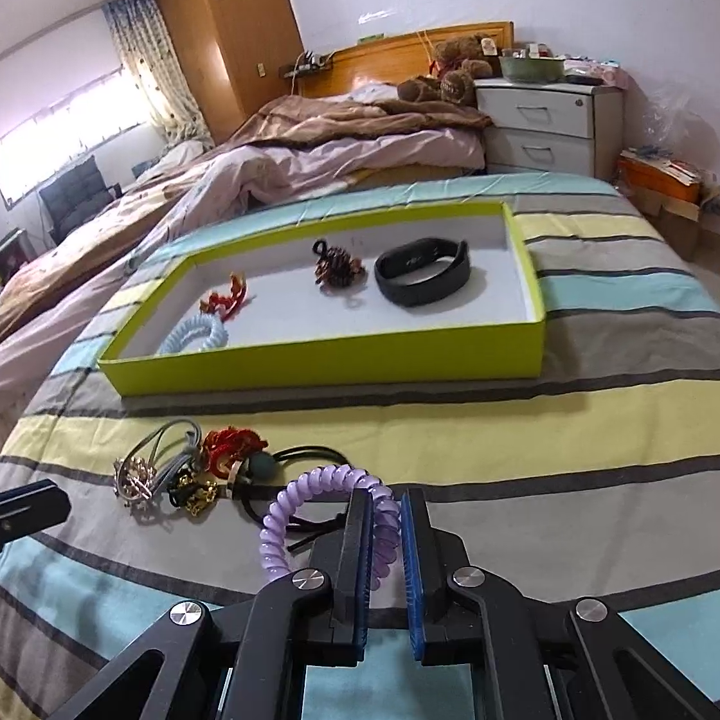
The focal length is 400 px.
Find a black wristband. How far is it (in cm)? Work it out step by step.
Location: (405, 259)
Opposite edges: (376, 283), (469, 259)
Size in the image = sqrt((469 - 376)^2 + (283 - 259)^2) = 96 px
True size ≈ 6.0 cm
Distance = focal length * true size / size in the image = 400 * 6.0 / 96 = 25.0 cm
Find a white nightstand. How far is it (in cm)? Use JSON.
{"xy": [566, 128], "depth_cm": 86.7}
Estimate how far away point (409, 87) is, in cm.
108.8
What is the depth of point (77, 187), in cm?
170.6
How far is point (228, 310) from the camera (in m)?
0.276
